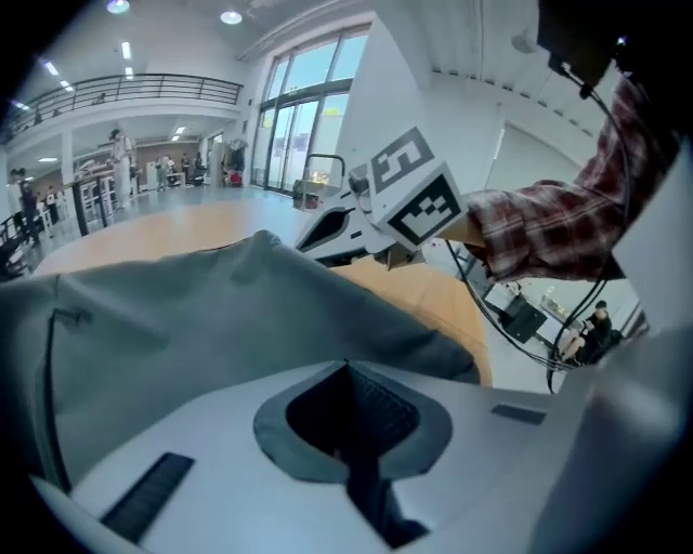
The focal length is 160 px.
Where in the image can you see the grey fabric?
(196, 326)

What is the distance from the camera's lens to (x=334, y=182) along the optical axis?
9.447 feet

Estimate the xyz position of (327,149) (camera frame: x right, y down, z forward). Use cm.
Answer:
(-38.8, -291.0, 299.0)

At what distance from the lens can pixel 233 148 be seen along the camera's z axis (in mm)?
3681

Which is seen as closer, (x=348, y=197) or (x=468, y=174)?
(x=348, y=197)

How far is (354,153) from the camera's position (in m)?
2.447

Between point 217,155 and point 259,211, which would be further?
point 217,155

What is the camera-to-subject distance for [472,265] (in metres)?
1.605

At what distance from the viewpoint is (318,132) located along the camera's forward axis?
9.587ft

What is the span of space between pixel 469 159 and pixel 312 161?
322.8 cm

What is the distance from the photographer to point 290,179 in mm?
3806

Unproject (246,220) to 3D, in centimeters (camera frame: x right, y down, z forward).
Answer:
(-32.8, -20.5, 47.3)

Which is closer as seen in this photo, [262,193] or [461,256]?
[461,256]

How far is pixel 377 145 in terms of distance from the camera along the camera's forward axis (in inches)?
86.85

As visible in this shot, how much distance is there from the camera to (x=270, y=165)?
13.149 feet

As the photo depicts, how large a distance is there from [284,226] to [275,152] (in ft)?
16.905

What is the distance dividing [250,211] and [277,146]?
4.965 meters

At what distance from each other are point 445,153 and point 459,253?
4.908 ft
